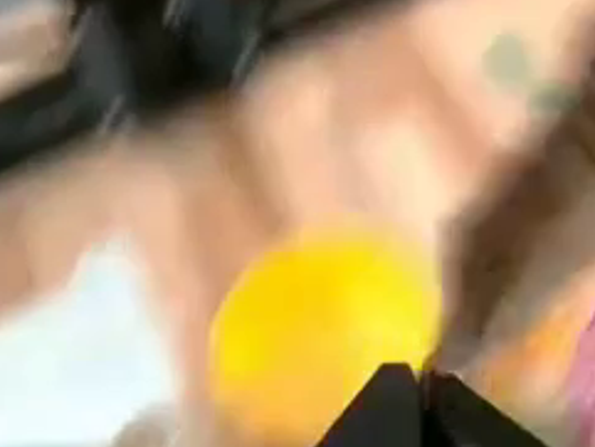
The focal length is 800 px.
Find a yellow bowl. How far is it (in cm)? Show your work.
Location: (329, 312)
Edges: (217, 404), (416, 254)
Apparent size = √((416 - 217)² + (404 - 254)²) = 249 px
Physical size ≈ 12.9 cm
Distance = focal length × physical size / apparent size = 800 × 12.9 / 249 = 41.4 cm
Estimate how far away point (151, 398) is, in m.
0.383
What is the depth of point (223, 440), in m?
0.443
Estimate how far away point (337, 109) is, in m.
0.555
